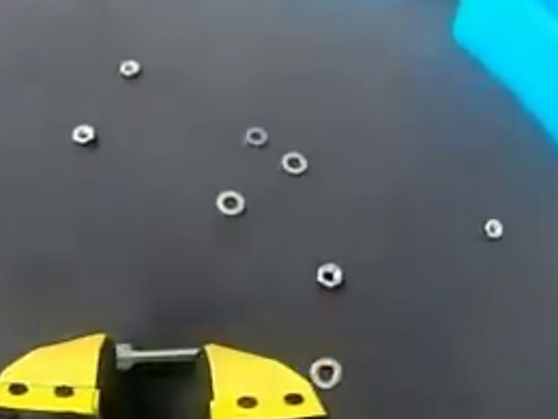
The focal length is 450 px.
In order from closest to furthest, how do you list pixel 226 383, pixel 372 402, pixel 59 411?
pixel 59 411
pixel 226 383
pixel 372 402

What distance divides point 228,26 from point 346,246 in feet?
0.410

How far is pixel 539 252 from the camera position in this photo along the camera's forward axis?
170 mm

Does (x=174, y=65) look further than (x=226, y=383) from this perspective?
Yes

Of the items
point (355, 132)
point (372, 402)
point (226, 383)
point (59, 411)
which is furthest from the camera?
point (355, 132)

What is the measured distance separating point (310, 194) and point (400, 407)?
8.3cm

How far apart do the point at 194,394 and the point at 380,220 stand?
0.292 feet

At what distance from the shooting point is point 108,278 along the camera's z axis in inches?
5.51

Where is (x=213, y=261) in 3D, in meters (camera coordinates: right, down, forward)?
(-0.021, 0.017, 0.150)

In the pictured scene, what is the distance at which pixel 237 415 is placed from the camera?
82 millimetres

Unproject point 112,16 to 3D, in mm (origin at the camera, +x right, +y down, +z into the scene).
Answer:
(-83, -99, 207)

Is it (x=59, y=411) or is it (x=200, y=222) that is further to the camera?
(x=200, y=222)

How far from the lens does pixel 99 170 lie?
160 millimetres

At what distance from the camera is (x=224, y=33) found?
0.210m

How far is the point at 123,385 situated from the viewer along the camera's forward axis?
0.406 feet

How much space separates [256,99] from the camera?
0.621 ft

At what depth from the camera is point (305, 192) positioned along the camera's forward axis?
0.169m

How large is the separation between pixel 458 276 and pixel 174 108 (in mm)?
131

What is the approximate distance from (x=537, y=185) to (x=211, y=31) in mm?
175

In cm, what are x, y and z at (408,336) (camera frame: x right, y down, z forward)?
(4.5, 4.3, 14.6)

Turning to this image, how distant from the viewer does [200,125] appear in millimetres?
178

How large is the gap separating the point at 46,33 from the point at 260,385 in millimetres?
198

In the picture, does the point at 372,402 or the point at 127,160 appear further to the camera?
the point at 127,160
